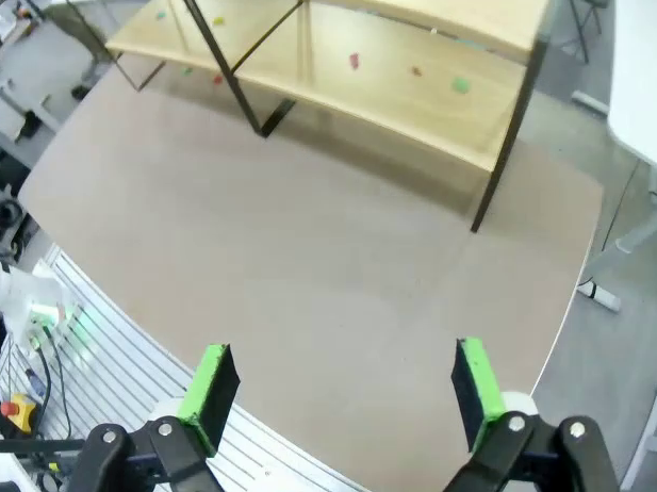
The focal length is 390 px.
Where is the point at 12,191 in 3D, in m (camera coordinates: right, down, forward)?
(-1.876, -0.338, 1.708)

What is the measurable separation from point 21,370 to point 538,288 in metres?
1.182

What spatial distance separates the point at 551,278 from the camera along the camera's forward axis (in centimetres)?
49.9

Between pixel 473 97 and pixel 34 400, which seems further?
pixel 34 400

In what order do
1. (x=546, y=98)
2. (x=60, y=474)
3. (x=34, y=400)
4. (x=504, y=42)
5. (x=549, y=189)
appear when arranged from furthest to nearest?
1. (x=546, y=98)
2. (x=34, y=400)
3. (x=60, y=474)
4. (x=549, y=189)
5. (x=504, y=42)

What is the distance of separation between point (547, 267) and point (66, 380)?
1.018 meters

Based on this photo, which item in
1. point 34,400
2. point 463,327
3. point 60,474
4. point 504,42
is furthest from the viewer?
point 34,400

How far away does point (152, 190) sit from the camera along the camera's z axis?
682 mm

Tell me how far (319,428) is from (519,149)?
0.539m

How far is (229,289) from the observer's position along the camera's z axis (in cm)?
58.3

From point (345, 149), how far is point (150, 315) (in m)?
0.433

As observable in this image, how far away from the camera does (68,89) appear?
2.233 meters

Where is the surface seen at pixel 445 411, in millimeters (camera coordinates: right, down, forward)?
(158, 222, 466)

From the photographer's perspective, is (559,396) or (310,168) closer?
(310,168)

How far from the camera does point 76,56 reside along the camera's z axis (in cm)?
240.4

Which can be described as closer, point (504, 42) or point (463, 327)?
point (504, 42)

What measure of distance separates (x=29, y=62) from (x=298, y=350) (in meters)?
4.149

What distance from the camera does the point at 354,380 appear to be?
0.503 metres

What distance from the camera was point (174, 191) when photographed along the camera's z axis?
0.671 m

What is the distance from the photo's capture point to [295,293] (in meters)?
0.562

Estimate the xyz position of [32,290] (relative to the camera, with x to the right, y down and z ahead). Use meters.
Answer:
(-0.701, 0.100, 0.713)

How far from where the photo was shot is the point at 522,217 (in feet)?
1.768

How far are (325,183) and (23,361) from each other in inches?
35.96
